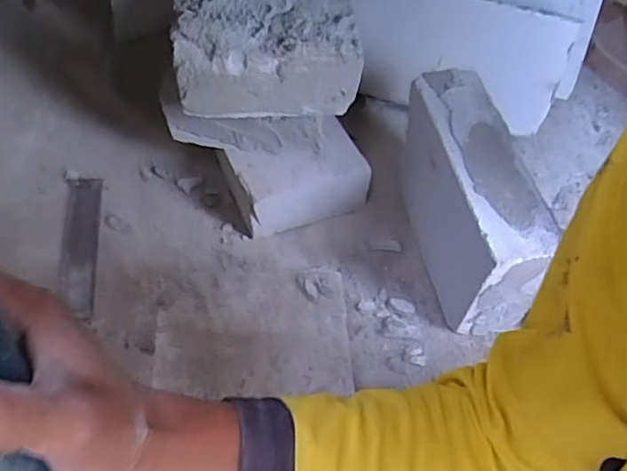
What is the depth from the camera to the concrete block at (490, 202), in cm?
89.1
